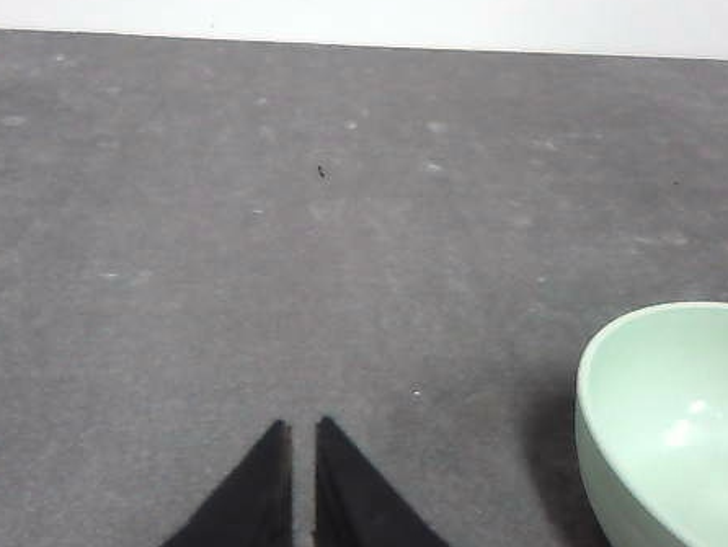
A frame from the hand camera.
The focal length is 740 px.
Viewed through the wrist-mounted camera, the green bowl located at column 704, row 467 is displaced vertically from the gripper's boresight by 9 centimeters down.
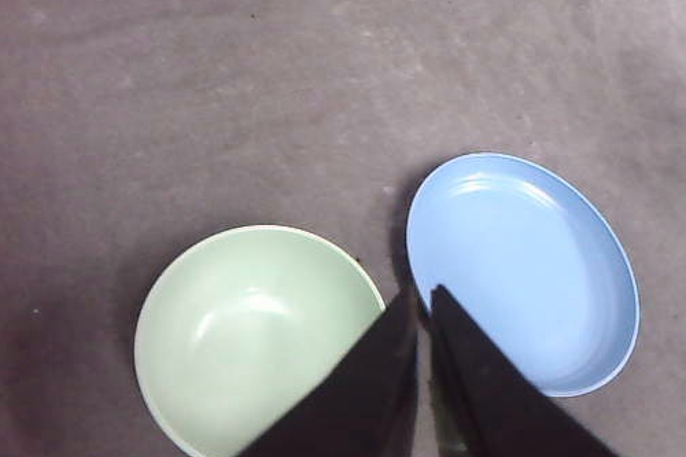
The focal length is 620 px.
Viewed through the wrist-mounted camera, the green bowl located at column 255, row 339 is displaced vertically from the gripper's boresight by 17 centimeters down.
